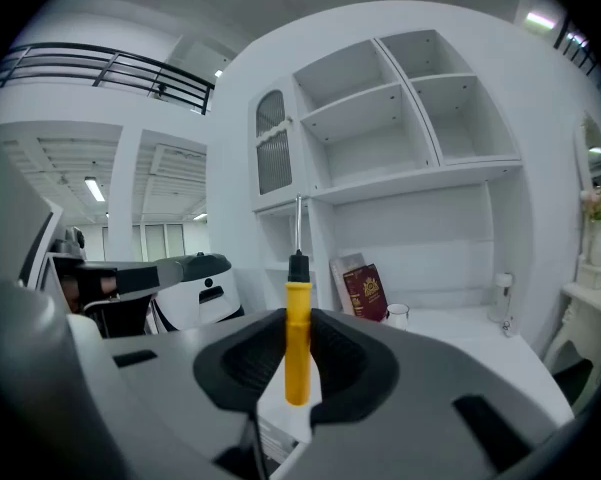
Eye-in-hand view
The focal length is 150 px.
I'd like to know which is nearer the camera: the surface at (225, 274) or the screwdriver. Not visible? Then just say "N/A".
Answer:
the screwdriver
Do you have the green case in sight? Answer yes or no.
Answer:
no
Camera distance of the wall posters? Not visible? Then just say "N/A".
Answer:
N/A
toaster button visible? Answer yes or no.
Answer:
no
